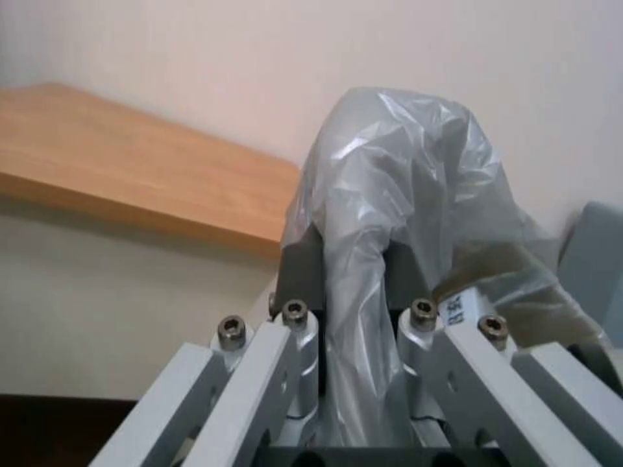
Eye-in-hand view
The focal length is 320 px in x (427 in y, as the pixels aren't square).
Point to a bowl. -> I can't see the bowl here.
How far does point 59,146 lie from the point of view of this shot? -> Around 277 millimeters.
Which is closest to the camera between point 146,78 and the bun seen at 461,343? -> I can't tell, because I don't see any bun.
Give a pixel on the garbage bag, and its distance along the optical axis in mm. -> 402,162, 117 millimeters
